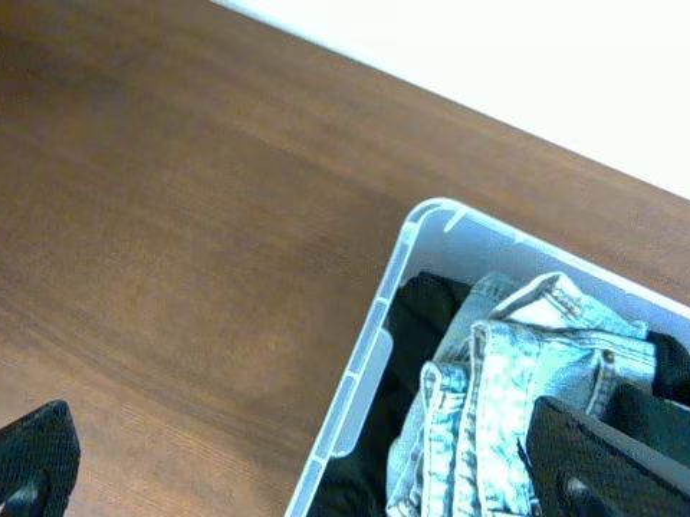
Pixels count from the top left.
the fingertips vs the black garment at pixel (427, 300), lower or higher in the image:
lower
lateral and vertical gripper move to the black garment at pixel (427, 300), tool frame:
right by 9.5 cm, down by 11.7 cm
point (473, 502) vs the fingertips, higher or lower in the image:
lower
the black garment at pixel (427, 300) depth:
36.4 cm
